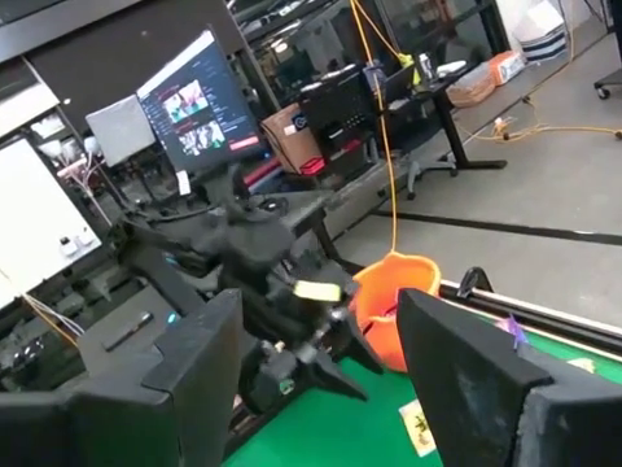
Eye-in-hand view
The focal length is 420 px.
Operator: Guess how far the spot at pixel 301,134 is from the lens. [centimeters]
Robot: 254.0 cm
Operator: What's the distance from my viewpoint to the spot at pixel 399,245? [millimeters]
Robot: 2948 mm
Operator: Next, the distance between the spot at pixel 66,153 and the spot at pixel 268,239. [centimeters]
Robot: 353.2 cm
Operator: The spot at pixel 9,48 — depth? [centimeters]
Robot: 303.9 cm
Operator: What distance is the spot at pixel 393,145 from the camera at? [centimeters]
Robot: 343.0 cm
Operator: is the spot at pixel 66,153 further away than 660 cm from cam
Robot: No
